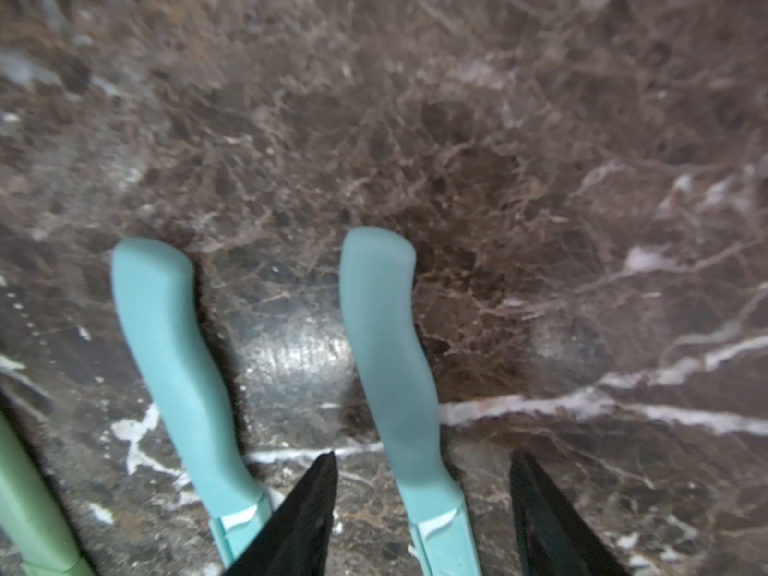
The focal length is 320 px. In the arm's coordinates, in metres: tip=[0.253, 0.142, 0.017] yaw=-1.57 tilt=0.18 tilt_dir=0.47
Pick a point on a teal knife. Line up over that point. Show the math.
Teal knife: pixel (378, 255)
Going straight down, the gripper lands at: (423, 469)
Error right in the picture ≈ -0.011 m
Error up in the picture ≈ 0.061 m
Picture right, in the arm's axes = (cos(yaw), sin(yaw)) = (cos(-1.57), sin(-1.57)) = (0.001, -1.000)
Picture up, in the arm's axes = (-sin(yaw), cos(yaw)) = (1.000, 0.001)
Move = error right × picture right + error up × picture up = -0.011 × (0.001, -1.000) + 0.061 × (1.000, 0.001) = (0.061, 0.011) m
Goal = tip + move = (0.253, 0.142) + (0.061, 0.011) = (0.314, 0.153) m
Length of the move = √(0.061² + 0.011²) = 0.062 m
Already lined up (within 0.02 m)? 0.062 ≥ 0.02, so no
